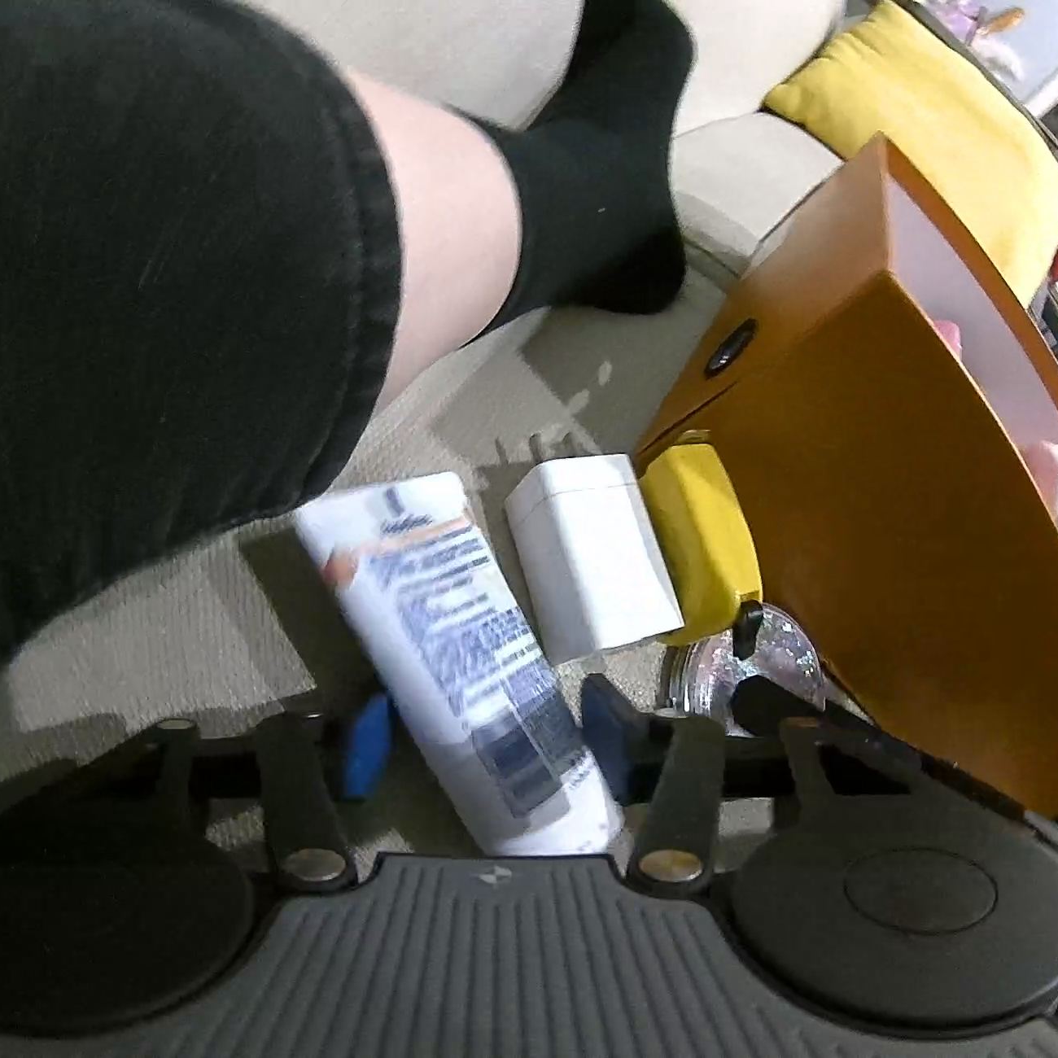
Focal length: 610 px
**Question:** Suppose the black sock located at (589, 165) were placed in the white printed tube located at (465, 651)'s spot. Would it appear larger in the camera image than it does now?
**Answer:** yes

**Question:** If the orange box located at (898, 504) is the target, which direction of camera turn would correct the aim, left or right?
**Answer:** right

